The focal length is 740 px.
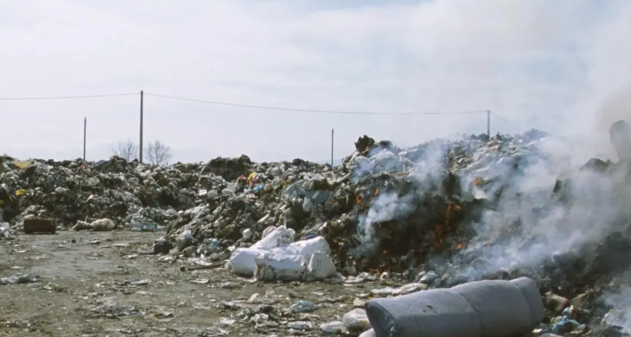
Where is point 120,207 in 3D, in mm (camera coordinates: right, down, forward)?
(-4982, 1016, 19016)

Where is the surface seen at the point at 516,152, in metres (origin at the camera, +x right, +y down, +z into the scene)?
(2.92, -0.23, 10.72)

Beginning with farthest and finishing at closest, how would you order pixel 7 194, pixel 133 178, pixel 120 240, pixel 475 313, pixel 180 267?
pixel 133 178
pixel 7 194
pixel 120 240
pixel 180 267
pixel 475 313

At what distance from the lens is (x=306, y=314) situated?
8420 millimetres

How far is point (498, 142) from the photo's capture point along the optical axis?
12382 millimetres

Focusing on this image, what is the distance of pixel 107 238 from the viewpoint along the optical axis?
622 inches

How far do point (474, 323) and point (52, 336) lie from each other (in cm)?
415

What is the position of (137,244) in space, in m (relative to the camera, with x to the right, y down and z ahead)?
(-3.49, 1.51, 14.61)

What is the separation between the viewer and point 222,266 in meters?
11.8

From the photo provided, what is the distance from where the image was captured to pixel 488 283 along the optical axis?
7093mm

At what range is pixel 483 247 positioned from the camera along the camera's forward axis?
9609 millimetres

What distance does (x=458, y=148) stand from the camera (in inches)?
478

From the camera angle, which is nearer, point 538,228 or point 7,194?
point 538,228

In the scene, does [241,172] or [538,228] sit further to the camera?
[241,172]

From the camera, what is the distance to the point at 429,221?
10.6 meters

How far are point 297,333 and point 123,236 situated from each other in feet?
31.5

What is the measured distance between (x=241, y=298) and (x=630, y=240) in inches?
184

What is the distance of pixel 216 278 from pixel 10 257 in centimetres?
426

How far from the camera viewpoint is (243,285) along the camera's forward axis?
1031 centimetres

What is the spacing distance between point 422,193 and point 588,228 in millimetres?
2691

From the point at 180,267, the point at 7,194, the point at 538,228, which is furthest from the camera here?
the point at 7,194

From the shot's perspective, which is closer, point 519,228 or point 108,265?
point 519,228

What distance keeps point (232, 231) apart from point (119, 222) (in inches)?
247
